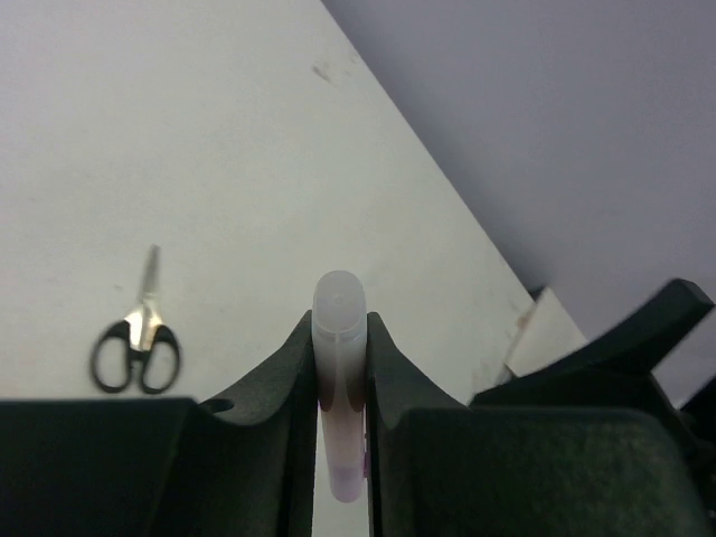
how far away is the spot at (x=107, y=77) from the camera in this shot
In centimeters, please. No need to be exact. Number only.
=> 38
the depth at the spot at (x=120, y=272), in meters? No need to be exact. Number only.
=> 0.33
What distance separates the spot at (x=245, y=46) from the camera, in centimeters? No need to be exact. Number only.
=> 49
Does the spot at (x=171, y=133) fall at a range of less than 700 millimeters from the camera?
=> yes
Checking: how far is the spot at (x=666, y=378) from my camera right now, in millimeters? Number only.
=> 658
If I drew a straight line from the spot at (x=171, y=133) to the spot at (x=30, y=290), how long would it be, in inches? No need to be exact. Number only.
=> 7
